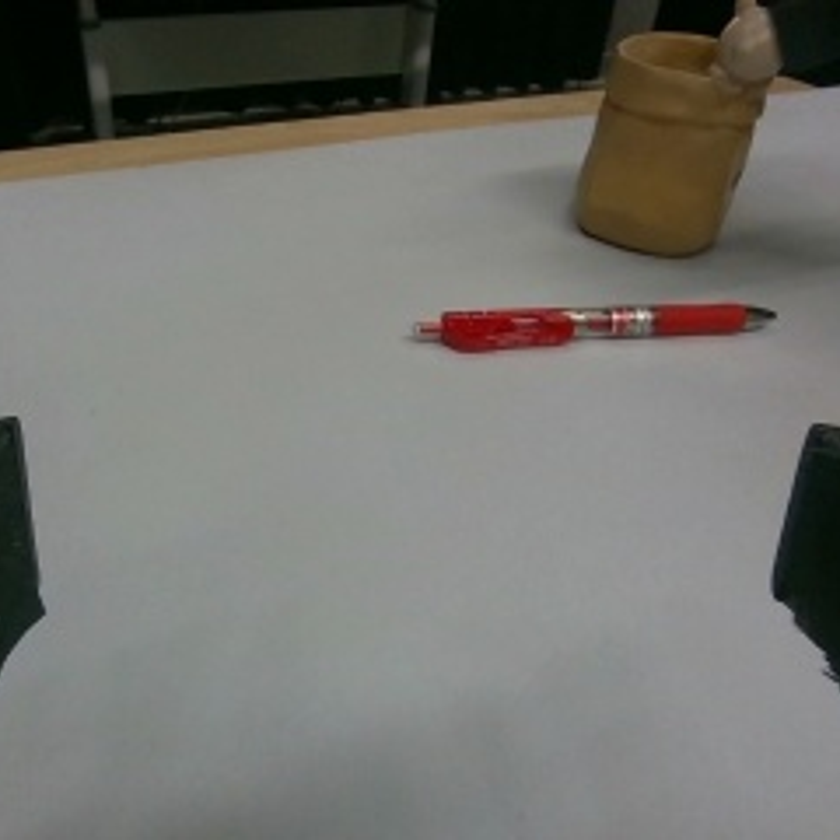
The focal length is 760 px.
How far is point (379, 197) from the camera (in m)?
0.39
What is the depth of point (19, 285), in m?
0.31
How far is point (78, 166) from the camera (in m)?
0.45
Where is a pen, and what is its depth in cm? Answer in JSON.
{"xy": [477, 330], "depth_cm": 28.4}
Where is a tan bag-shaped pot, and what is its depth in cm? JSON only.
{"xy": [673, 124], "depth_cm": 32.2}
